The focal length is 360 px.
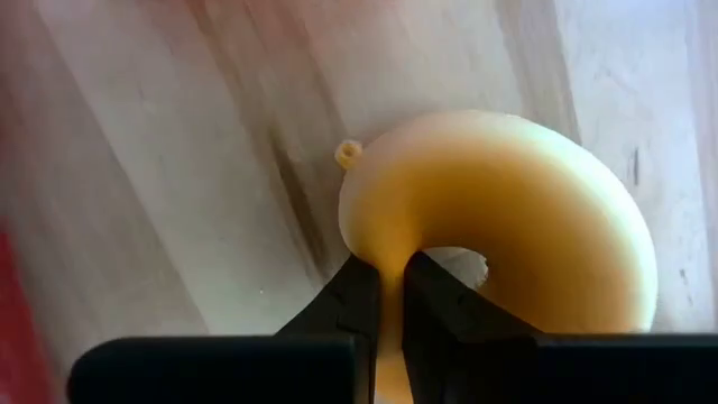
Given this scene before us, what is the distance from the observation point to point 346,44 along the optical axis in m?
0.10

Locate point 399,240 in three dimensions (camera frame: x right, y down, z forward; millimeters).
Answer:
(11, 10, 92)

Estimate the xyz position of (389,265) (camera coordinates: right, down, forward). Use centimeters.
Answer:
(0.8, 1.6, 9.1)

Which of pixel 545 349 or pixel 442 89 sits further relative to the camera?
pixel 442 89

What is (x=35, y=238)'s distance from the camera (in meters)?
0.10

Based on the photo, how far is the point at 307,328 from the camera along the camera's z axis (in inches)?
2.36

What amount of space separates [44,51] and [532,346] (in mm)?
121

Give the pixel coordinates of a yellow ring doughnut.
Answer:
(506,213)

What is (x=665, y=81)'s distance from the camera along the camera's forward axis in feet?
0.36

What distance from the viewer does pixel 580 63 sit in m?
0.11

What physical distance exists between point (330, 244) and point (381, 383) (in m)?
0.04

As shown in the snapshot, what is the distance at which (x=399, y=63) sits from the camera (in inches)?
4.00

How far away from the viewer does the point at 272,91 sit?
0.10m

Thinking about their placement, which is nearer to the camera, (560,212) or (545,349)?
(545,349)

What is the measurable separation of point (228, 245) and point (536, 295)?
0.09m

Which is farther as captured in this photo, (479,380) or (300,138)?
(300,138)

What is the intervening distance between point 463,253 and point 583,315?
0.03 meters

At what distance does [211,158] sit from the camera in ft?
0.33
